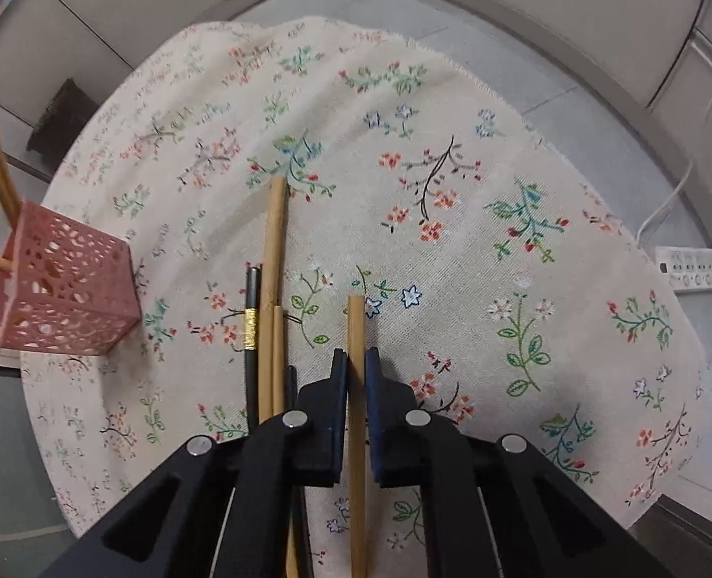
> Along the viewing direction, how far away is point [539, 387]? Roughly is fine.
approx. 11 cm
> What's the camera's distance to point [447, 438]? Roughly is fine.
approx. 7 cm
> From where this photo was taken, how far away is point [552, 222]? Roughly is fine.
approx. 12 cm
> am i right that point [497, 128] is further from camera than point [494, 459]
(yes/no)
yes
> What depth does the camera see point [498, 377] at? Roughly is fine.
approx. 12 cm
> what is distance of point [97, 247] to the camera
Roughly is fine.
approx. 15 cm
